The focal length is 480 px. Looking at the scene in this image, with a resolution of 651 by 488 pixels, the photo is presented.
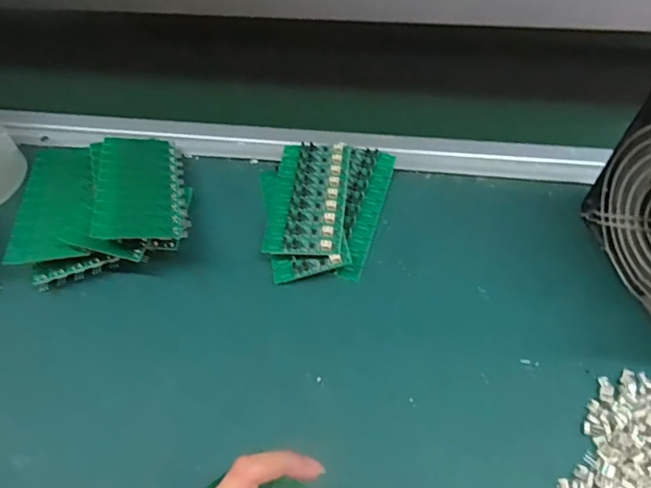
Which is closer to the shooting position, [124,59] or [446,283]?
[446,283]

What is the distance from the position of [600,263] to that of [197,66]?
0.726 m

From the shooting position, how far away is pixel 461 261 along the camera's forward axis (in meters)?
0.394

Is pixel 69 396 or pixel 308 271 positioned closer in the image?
pixel 308 271

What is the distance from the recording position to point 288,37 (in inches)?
35.12

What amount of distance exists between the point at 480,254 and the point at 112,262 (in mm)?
302

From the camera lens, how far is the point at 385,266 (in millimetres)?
391

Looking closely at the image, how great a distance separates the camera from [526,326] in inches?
14.01

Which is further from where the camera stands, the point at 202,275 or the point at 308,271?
the point at 202,275

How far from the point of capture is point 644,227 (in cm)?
34.0

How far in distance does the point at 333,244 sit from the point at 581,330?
0.644 ft

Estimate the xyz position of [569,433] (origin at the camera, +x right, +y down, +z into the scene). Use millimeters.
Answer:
(158, 122, 308)

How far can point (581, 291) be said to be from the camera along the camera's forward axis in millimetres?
372

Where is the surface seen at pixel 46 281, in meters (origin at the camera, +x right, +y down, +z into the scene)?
(-0.221, 0.030, 0.377)

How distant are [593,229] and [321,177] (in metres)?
0.233

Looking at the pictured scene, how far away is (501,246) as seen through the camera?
0.398 meters

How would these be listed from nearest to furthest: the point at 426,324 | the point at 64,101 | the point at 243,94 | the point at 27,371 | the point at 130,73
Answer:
the point at 426,324 < the point at 27,371 < the point at 64,101 < the point at 130,73 < the point at 243,94

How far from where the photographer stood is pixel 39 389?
16.48 inches

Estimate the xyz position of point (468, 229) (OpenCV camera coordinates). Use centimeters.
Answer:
(12.4, -1.2, 41.1)

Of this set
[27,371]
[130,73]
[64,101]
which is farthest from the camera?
[130,73]

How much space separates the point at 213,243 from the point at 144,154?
111mm

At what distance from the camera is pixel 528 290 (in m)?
0.374

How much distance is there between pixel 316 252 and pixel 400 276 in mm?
71
